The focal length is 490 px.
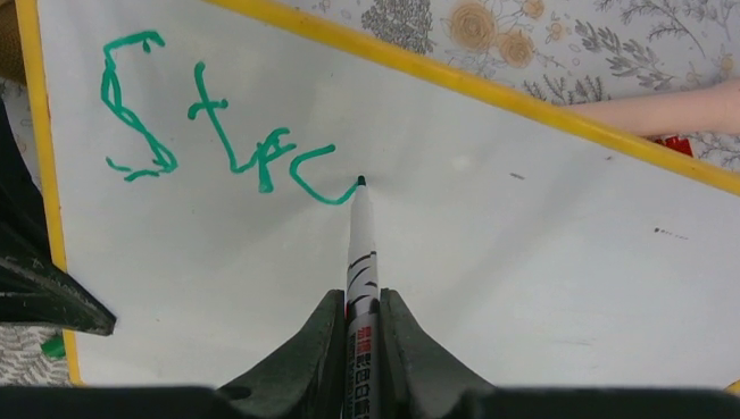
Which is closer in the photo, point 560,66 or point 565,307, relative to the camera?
point 565,307

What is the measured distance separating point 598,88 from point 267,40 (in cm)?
35.3

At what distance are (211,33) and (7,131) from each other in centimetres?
12.9

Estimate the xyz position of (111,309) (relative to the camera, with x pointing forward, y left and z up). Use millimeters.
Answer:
(248, 133, -52)

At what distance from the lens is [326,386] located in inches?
3.17

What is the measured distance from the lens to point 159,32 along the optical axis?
6.23 inches

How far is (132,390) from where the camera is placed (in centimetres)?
3.3

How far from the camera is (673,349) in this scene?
0.791 ft

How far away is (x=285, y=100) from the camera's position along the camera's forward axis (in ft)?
0.56

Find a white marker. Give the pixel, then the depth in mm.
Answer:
[362, 245], 149 mm

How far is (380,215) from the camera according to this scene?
0.20 m

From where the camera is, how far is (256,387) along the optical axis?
2.94 inches

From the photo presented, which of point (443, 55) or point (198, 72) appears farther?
point (443, 55)

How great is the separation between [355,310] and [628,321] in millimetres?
165

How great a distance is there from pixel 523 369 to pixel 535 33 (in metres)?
0.28

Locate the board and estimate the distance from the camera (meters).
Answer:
(515, 257), 0.209 meters

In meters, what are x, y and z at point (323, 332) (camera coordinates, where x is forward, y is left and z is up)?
(0.105, 0.010, -0.027)

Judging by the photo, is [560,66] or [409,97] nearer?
[409,97]

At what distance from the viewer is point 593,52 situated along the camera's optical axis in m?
0.42
